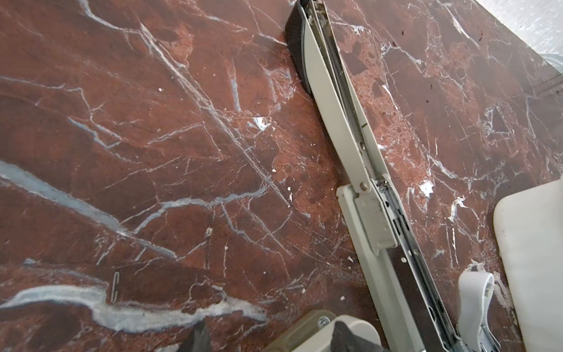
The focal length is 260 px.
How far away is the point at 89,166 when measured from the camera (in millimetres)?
123

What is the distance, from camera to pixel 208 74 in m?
0.173

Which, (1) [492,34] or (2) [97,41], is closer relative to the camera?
(2) [97,41]

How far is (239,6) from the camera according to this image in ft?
0.671

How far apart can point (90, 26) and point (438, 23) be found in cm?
41.6

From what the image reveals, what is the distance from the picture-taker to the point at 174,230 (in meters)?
0.133

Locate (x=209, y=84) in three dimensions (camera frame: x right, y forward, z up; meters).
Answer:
(-0.048, 0.171, 0.056)

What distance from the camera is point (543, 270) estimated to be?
23.3 cm

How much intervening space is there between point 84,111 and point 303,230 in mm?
140

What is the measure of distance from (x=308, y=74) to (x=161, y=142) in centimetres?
12.1

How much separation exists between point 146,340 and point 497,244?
1.107 ft

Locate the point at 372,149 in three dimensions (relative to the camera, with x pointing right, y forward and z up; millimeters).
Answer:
(66, 191, 18)

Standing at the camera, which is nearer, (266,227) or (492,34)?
(266,227)

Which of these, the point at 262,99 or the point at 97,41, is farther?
the point at 262,99

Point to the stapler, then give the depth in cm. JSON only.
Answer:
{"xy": [336, 114], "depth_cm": 18.8}

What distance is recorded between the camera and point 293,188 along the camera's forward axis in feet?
0.582

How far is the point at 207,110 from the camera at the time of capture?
16.4cm

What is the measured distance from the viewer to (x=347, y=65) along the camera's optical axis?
0.248 meters
